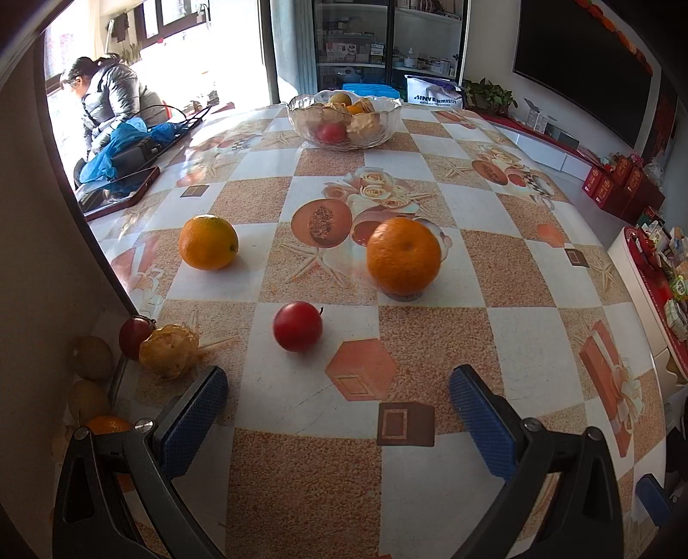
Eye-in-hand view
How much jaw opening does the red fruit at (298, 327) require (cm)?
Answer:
2.1 cm
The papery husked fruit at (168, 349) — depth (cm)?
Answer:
9.4 cm
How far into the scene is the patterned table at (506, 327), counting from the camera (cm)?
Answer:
12.5 cm
